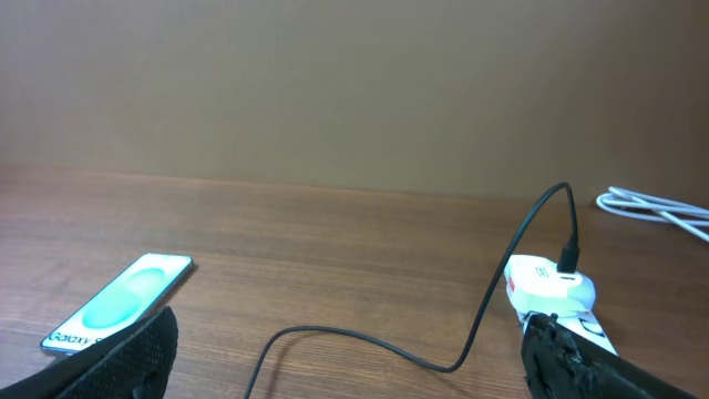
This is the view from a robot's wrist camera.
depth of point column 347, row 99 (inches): 23.0
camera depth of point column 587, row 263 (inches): 17.5
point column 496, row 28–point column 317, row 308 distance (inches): 17.9
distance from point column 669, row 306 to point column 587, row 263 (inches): 3.4
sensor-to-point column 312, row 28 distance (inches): 21.5
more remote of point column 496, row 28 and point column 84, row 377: point column 496, row 28
